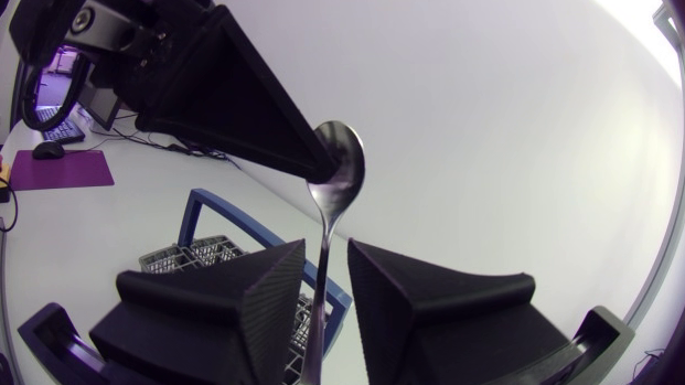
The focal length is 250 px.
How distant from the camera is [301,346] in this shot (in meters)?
0.221

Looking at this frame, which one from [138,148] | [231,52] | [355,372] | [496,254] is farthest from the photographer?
[138,148]

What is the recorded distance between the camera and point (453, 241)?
67.4 centimetres

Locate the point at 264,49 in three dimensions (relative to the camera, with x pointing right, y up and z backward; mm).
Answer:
(-326, 603, -897)

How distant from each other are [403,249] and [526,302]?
2.393ft

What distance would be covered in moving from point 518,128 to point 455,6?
1.430 feet

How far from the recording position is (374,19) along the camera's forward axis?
0.698m

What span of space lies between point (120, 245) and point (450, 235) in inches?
31.68

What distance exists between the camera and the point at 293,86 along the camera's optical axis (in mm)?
851

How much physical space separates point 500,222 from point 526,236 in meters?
0.102

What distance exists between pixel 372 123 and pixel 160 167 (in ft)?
2.307

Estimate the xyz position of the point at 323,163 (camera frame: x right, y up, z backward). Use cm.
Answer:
(-0.8, 1.2, -10.6)

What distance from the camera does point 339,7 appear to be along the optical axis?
29.17 inches

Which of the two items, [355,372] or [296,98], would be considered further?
[296,98]

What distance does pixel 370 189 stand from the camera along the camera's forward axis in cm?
76.8

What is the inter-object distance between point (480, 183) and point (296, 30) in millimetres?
857

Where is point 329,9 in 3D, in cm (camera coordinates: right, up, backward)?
(-4.1, 68.4, -75.7)

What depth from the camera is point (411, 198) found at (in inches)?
28.23

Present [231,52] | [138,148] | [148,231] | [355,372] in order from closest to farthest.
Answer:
[231,52] → [355,372] → [148,231] → [138,148]

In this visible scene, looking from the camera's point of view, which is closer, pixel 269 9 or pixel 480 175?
pixel 480 175

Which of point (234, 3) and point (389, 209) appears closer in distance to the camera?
point (389, 209)

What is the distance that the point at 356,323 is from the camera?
453 mm

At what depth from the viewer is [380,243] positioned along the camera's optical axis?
2.524 ft
